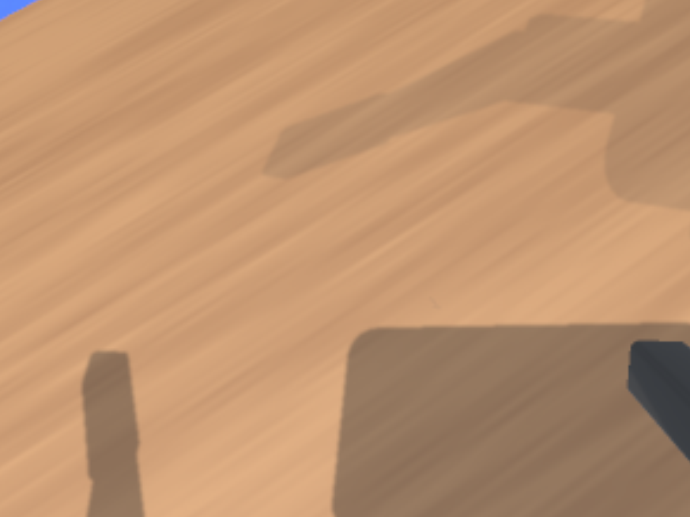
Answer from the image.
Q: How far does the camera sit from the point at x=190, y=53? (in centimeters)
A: It's roughly 24.0 cm from the lens.
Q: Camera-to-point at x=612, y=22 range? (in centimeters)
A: The depth is 22.5 cm.
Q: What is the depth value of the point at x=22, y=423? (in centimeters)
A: 19.3 cm or so.
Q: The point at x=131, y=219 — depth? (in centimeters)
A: Its depth is about 21.5 cm.
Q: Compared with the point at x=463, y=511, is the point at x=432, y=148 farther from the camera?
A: Yes
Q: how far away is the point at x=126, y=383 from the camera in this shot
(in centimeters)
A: The camera is 19.4 cm from the point at x=126, y=383.
